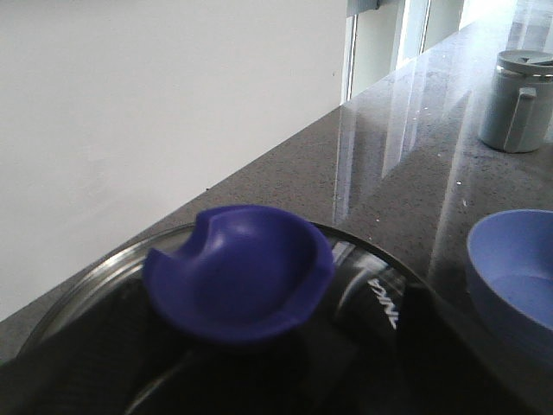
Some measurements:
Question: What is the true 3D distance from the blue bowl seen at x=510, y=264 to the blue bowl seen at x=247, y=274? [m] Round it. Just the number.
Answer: 0.33

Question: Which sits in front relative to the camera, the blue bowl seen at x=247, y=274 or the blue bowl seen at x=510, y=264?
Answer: blue bowl seen at x=247, y=274

